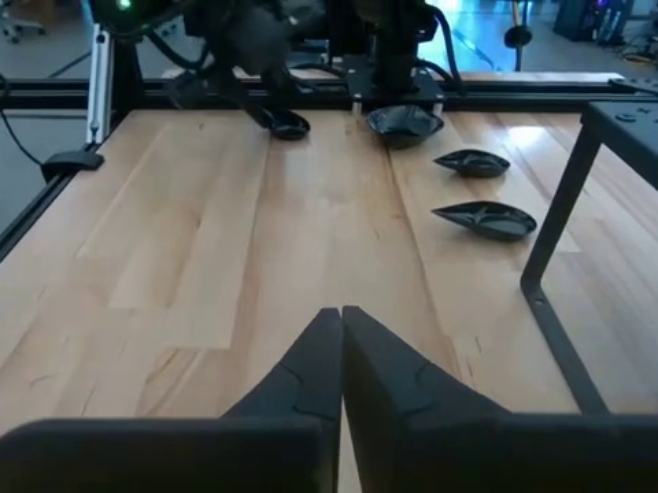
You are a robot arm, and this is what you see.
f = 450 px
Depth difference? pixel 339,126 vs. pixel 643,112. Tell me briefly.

Looks like 31.3 centimetres.

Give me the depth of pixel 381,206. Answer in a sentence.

That's 41.9 centimetres.

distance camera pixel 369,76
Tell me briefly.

63.5 centimetres.

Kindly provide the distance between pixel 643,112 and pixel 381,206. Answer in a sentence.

It comes to 21.2 centimetres.

